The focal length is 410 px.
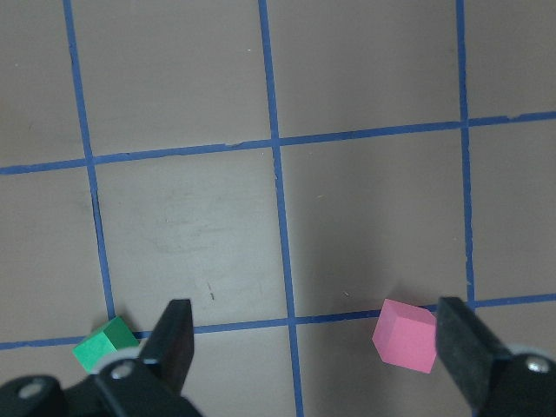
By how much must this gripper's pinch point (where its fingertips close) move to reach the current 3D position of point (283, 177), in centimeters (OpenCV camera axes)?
(-1.3, -7.6, 35.5)

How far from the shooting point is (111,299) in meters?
0.533

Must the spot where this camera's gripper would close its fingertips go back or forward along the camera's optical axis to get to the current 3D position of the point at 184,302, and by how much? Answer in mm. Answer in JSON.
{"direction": "back", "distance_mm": 20}

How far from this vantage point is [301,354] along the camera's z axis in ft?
1.775

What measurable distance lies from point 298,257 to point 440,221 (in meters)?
0.189

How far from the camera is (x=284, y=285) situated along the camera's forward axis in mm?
530

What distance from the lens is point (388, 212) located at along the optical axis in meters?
0.519

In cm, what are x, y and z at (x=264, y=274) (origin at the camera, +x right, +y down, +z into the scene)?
(-2.7, 8.7, 52.9)

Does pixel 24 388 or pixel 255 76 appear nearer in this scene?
pixel 24 388

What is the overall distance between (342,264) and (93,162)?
0.343 m

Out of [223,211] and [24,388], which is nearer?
[24,388]

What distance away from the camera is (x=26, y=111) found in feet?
1.656

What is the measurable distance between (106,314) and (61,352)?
0.083 m

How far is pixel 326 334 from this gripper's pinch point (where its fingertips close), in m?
0.403

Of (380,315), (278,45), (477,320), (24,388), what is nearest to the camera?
(24,388)

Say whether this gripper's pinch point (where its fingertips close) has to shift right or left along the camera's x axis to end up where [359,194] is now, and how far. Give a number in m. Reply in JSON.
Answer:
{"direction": "right", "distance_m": 0.083}

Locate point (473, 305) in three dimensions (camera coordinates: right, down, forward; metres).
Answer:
(0.249, 0.129, 0.534)

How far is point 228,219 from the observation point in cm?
52.0

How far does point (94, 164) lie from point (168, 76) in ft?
0.477

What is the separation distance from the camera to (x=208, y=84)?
1.643ft

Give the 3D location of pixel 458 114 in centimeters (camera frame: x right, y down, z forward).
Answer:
(21.6, -11.6, 50.5)

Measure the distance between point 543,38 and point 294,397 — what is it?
21.93 inches

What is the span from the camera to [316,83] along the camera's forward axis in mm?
501

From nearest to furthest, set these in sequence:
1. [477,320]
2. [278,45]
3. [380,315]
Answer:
[477,320], [278,45], [380,315]

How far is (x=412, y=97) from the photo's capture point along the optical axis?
503 mm

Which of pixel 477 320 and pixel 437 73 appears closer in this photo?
pixel 477 320

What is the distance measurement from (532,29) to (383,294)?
14.84 inches
